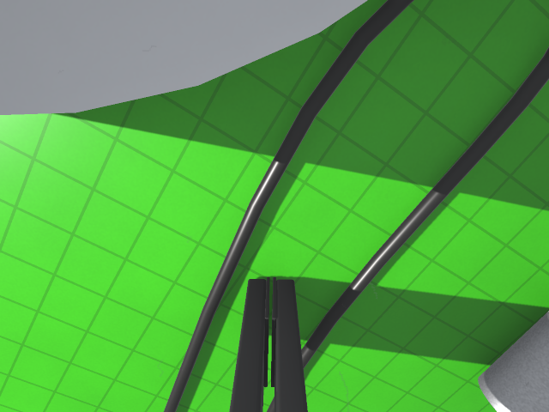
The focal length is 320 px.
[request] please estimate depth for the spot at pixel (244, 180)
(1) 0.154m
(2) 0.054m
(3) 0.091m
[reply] (3) 0.091m
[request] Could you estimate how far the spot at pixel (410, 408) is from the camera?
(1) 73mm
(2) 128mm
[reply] (2) 128mm
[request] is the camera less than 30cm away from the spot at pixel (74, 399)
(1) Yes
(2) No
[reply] (1) Yes
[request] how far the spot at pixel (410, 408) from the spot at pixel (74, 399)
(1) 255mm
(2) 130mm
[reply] (2) 130mm
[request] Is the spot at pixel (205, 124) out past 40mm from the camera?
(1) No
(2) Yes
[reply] (2) Yes
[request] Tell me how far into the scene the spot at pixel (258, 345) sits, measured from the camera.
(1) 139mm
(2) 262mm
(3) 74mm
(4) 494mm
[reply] (3) 74mm
